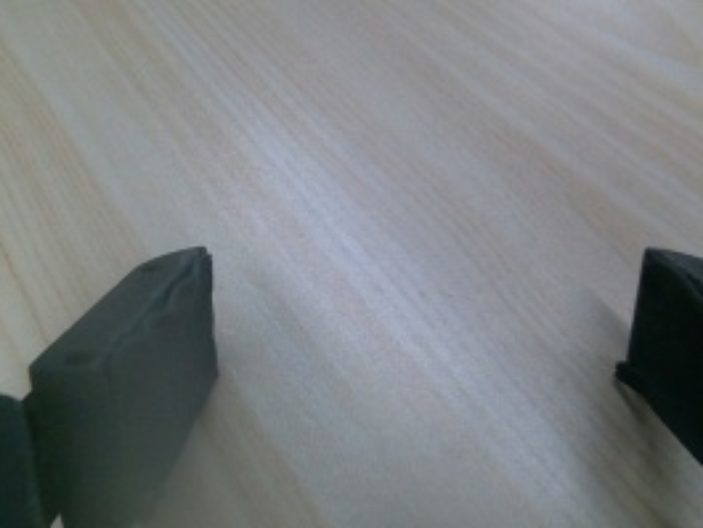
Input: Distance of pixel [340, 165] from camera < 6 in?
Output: yes
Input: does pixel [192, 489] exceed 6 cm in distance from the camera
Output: yes
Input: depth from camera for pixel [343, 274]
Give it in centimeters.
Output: 11.2 cm
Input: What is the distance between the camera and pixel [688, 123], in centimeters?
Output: 12.7 cm
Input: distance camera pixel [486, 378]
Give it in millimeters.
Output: 102 mm
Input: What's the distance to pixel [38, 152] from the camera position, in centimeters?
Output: 12.9 cm
